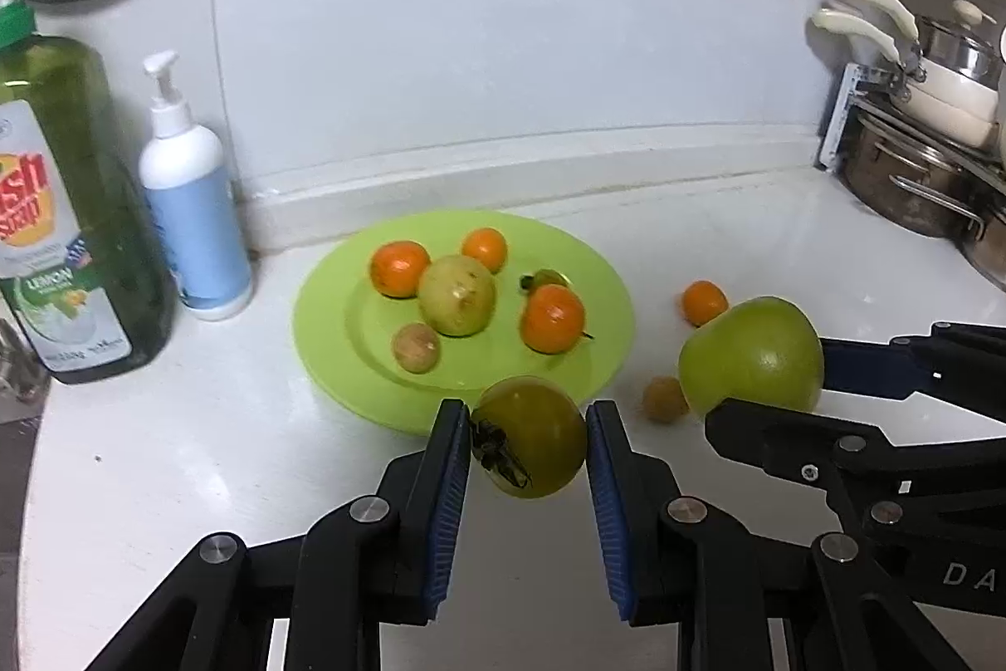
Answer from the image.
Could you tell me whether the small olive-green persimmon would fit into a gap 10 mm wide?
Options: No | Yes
No
